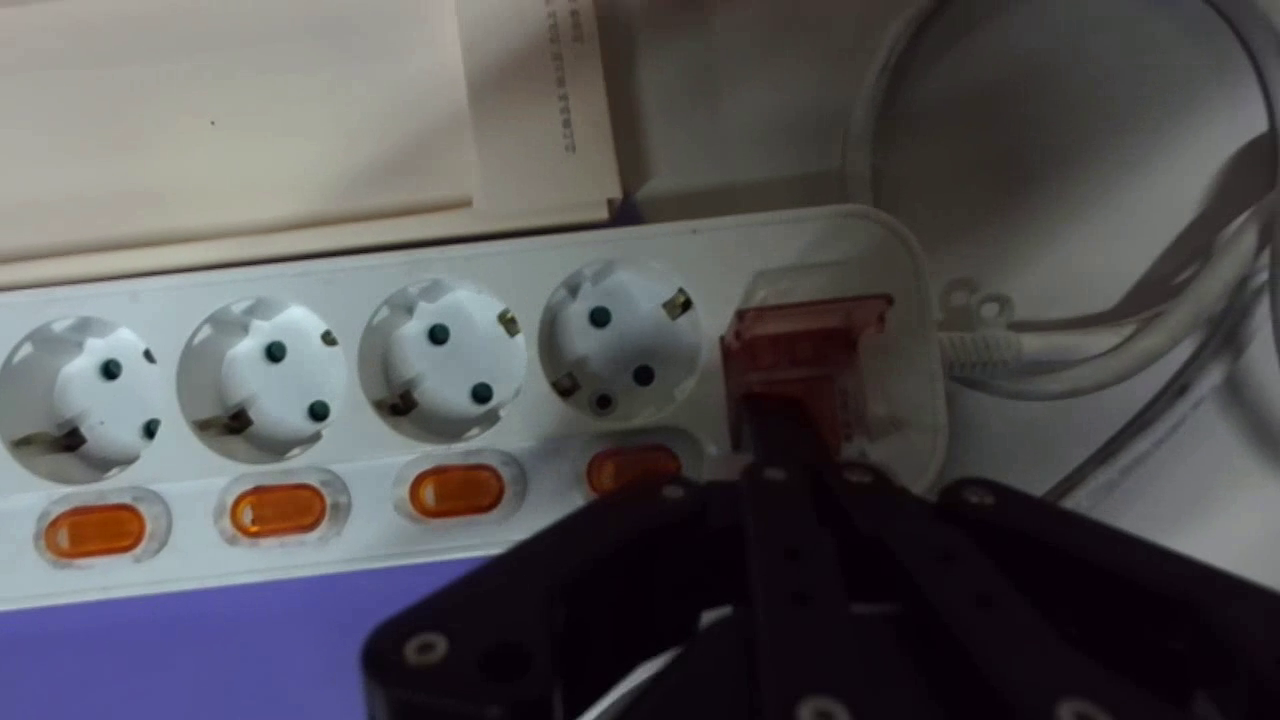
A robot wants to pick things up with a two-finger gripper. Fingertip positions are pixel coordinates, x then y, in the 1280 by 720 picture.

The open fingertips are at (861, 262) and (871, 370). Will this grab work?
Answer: Yes

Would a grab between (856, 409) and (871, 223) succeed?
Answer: Yes

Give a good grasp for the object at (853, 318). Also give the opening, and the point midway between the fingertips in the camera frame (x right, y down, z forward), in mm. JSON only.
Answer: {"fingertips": [[834, 418], [855, 212]], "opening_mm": 49, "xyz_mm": [47, -11, 172]}

